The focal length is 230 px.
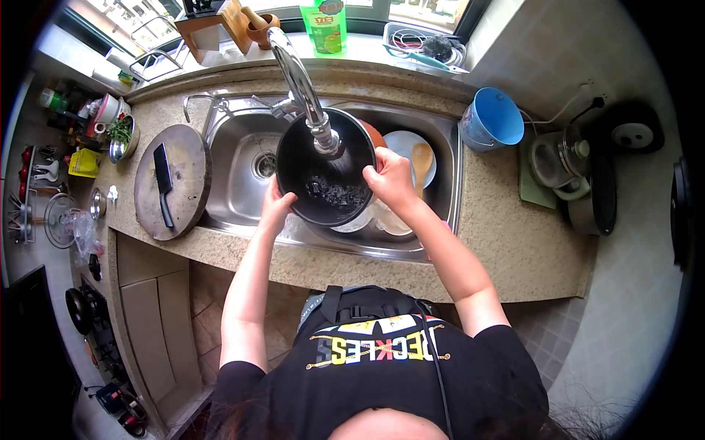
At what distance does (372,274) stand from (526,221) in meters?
0.520

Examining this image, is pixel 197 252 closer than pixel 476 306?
No

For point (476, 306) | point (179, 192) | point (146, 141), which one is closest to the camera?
point (476, 306)

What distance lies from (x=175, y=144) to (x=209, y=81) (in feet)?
0.792

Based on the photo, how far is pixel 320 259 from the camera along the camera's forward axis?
55.5cm

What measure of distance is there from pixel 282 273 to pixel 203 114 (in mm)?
579

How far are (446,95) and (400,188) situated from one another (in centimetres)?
41.4

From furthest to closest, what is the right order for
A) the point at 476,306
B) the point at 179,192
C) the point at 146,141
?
the point at 146,141
the point at 179,192
the point at 476,306

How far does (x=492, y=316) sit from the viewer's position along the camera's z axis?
25.3cm

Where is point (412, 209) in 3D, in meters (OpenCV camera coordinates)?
(0.106, -0.009, 0.344)

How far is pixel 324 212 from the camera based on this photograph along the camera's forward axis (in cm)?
52.6

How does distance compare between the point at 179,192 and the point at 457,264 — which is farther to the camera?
the point at 179,192

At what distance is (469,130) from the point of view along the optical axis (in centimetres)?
48.9

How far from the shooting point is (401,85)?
539 millimetres

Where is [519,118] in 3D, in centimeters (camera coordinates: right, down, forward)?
(44.7, -24.8, 41.2)

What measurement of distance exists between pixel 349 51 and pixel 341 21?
0.405ft

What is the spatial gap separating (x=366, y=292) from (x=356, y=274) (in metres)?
0.116

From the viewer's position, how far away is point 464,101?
531mm

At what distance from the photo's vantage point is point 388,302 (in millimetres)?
394

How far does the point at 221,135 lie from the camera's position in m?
0.723

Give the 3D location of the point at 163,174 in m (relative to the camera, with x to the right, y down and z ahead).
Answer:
(-0.571, -0.128, 0.537)

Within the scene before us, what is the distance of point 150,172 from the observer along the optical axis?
549 millimetres

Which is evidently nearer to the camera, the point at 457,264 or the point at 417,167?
the point at 457,264
